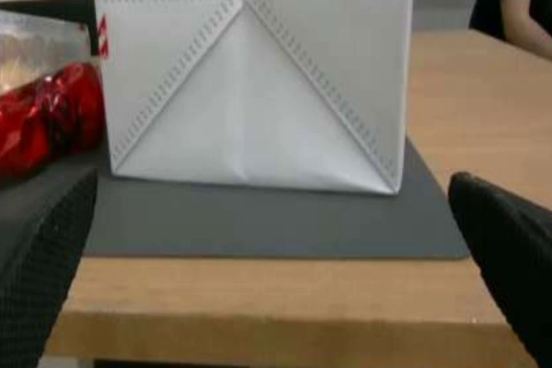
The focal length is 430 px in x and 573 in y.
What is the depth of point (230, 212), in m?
0.246
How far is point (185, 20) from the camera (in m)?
0.270
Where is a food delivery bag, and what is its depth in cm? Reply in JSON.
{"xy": [251, 21], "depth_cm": 26.1}
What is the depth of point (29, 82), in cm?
35.4
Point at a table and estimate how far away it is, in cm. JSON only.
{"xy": [533, 107], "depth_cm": 37.6}
